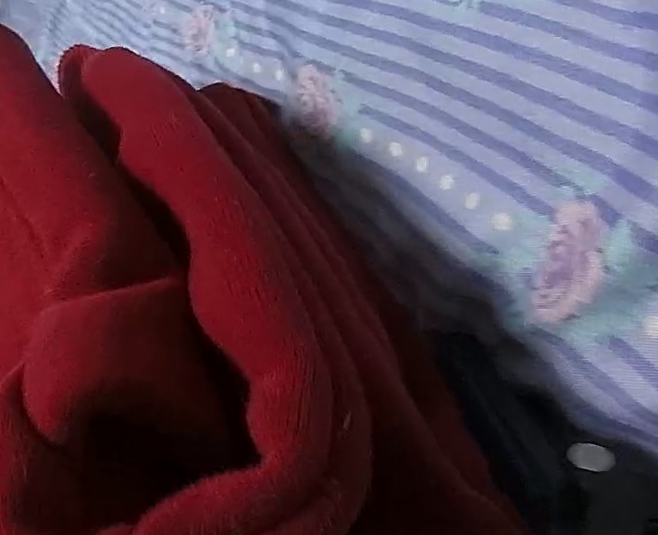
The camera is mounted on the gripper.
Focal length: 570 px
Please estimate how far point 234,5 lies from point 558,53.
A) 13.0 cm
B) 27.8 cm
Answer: A) 13.0 cm
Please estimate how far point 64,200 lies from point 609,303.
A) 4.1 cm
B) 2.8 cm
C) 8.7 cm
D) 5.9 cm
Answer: C) 8.7 cm
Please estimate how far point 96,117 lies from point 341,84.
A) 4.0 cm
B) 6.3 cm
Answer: B) 6.3 cm
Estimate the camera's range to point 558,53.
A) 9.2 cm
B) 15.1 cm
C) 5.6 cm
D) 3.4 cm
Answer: A) 9.2 cm
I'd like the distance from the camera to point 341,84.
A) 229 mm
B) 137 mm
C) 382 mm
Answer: B) 137 mm
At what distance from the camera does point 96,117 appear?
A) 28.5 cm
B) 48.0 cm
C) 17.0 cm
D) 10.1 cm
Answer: D) 10.1 cm
